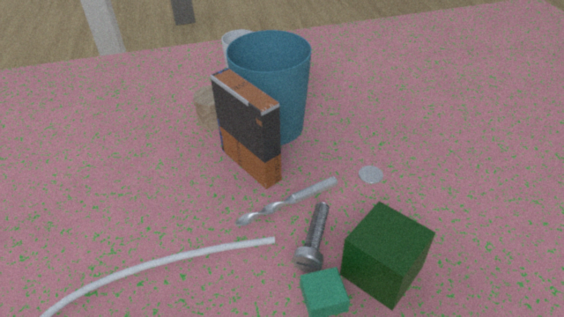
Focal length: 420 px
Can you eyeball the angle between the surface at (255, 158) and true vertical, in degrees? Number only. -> 0
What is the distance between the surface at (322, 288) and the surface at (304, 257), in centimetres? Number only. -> 2.6
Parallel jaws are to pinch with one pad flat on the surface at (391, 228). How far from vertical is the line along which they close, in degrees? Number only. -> 0
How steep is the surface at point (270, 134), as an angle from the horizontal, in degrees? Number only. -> 90
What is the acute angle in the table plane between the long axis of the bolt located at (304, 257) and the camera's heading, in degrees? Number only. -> 17
